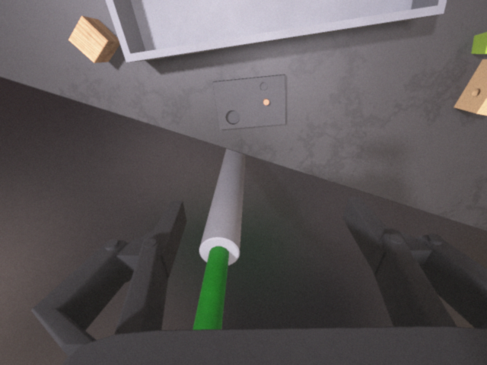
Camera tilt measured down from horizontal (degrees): 60 deg
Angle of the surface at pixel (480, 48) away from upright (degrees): 0 deg
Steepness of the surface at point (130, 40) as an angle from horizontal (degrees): 90 deg
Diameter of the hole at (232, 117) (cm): 2 cm
